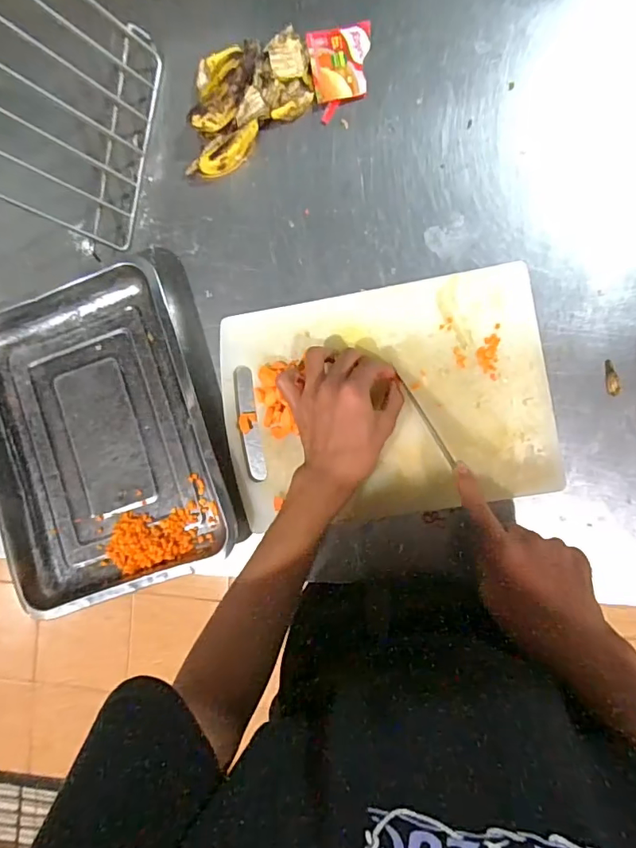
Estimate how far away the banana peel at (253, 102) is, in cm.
53.0
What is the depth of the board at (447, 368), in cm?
50.6
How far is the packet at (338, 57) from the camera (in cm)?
53.2
